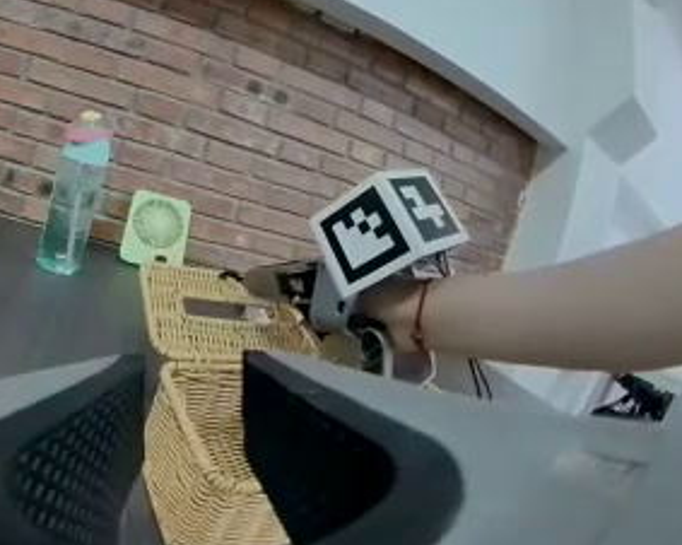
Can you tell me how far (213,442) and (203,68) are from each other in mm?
718

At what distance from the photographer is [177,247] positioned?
714 mm

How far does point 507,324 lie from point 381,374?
96 millimetres

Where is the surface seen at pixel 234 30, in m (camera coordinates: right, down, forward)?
(-0.209, -0.542, 0.675)

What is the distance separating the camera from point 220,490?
20.4 cm

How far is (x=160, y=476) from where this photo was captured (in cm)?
24.5

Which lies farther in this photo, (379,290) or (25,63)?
(25,63)

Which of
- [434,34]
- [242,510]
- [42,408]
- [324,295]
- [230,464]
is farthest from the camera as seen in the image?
[434,34]

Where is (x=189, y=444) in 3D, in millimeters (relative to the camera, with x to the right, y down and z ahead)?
(-87, 113, 215)

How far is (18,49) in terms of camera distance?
17.23 inches

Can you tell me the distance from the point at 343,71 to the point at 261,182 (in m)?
0.36

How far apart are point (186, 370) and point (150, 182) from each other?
58.0cm

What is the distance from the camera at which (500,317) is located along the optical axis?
253 mm

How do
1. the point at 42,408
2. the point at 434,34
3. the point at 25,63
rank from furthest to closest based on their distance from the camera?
1. the point at 434,34
2. the point at 25,63
3. the point at 42,408

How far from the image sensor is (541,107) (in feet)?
3.71

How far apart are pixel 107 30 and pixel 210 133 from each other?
13.05 inches

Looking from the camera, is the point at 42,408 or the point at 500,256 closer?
the point at 42,408

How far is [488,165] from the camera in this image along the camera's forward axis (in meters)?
1.26

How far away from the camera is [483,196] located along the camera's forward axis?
4.241 ft

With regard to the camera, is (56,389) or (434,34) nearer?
(56,389)

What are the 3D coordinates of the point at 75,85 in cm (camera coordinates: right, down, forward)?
(-52.6, -37.1, 53.5)

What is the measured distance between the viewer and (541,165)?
1.39 meters

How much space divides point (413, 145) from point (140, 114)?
76.1 centimetres
